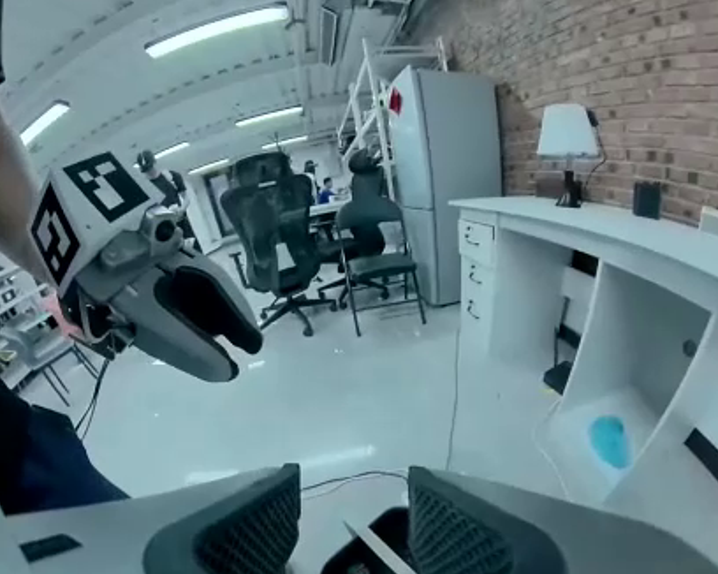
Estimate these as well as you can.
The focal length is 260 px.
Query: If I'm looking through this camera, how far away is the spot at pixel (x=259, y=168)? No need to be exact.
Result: roughly 1309 mm
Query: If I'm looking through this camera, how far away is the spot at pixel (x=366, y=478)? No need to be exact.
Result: roughly 725 mm
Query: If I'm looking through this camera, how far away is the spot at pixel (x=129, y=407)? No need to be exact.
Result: roughly 1216 mm
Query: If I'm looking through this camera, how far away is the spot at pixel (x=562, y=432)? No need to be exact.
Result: roughly 692 mm
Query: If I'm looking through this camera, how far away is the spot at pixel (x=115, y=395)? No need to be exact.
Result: roughly 1344 mm
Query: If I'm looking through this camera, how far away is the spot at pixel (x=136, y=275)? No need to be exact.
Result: roughly 159 mm
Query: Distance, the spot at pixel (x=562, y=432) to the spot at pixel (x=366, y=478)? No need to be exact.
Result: roughly 698 mm
